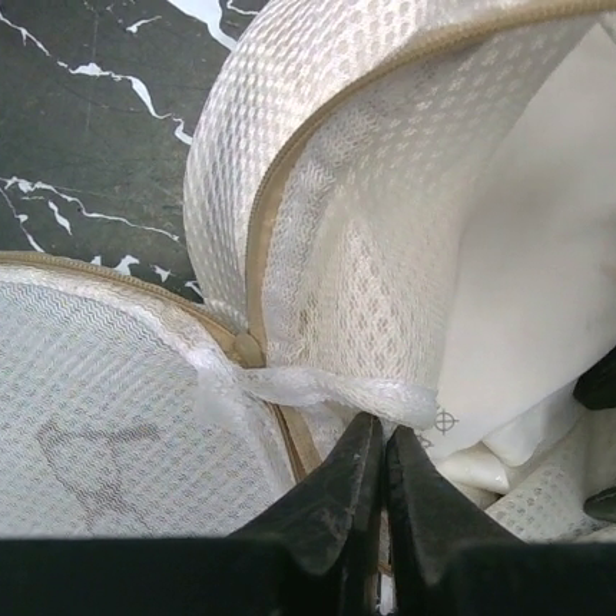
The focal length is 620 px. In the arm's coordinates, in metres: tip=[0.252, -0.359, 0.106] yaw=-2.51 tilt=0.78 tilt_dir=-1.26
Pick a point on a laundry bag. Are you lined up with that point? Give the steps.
Laundry bag: at (378, 171)
Spot straight below the gripper: (319, 366)
Gap right in the picture ≈ -0.003 m
Gap up in the picture ≈ 0.059 m
Picture right, in the arm's axes = (cos(yaw), sin(yaw)) = (cos(-2.51), sin(-2.51)) = (-0.807, -0.590)
Picture up, in the arm's axes = (-sin(yaw), cos(yaw)) = (0.590, -0.807)
Move = gap right * picture right + gap up * picture up = -0.003 * (-0.807, -0.590) + 0.059 * (0.590, -0.807) = (0.037, -0.046) m
New position = tip + move = (0.252, -0.359) + (0.037, -0.046) = (0.289, -0.405) m
Distance to move = sqrt(0.037^2 + (-0.046)^2) = 0.059 m
Lined up (within 0.02 m)? 0.059 >= 0.02, so no
